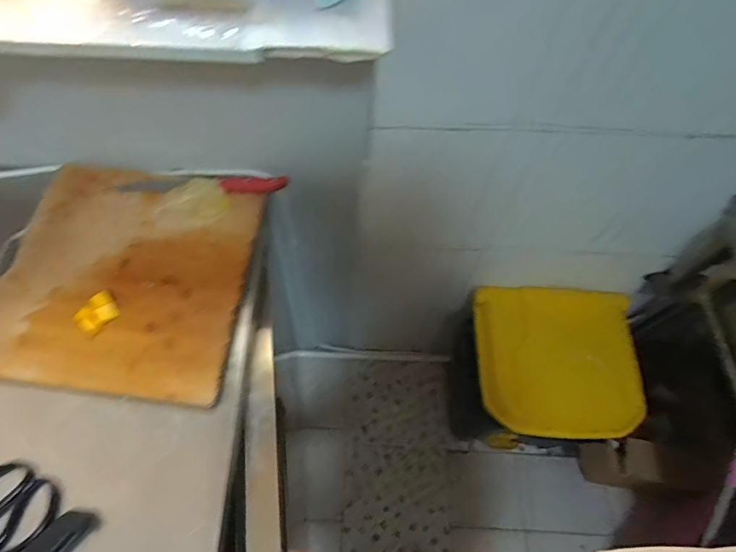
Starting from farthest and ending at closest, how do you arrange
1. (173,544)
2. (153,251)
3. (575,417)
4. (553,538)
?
(553,538) → (575,417) → (153,251) → (173,544)

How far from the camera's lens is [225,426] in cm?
53.8

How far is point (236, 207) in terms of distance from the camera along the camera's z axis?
2.131 ft

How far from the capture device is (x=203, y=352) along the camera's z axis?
21.78 inches

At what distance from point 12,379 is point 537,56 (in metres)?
0.818

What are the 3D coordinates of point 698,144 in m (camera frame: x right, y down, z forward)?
(0.469, -0.184, 0.680)

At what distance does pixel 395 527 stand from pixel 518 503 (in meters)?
0.355

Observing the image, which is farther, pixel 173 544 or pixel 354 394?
pixel 354 394

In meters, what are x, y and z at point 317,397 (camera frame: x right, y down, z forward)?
(-0.169, 0.398, 1.389)

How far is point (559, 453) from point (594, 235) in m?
0.688

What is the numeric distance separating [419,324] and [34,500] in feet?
3.172

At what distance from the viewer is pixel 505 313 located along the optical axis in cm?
98.1

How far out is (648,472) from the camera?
106.3 centimetres

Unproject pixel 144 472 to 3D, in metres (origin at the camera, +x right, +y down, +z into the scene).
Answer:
(-0.285, 0.251, 0.521)

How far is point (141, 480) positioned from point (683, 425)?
4.158 ft

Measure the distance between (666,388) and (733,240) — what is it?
0.507 meters

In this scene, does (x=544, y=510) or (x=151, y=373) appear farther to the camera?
(x=544, y=510)

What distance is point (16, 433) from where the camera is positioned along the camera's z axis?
0.491m

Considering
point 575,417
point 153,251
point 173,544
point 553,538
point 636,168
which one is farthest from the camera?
point 553,538

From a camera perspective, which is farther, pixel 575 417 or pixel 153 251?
pixel 575 417

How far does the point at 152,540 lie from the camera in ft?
1.623

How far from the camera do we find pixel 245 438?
57.2cm

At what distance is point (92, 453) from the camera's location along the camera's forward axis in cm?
50.1
